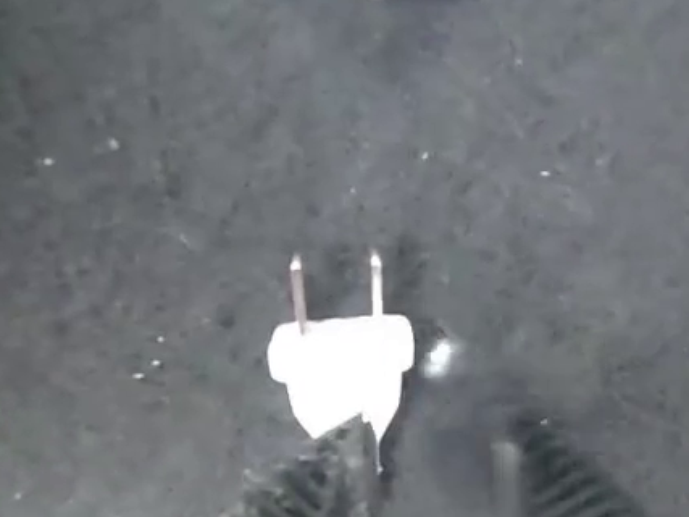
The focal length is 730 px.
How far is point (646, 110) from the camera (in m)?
0.12
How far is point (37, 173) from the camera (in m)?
0.12
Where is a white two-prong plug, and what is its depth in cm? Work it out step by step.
Pixel: (341, 367)
Opposite edges: (268, 346), (413, 346)
Apparent size = 413 − 268 = 145 px
True size ≈ 2.5 cm
Distance = focal length × true size ÷ apparent size = 730 × 2.5 ÷ 145 = 12.6 cm
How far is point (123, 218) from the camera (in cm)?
12.0
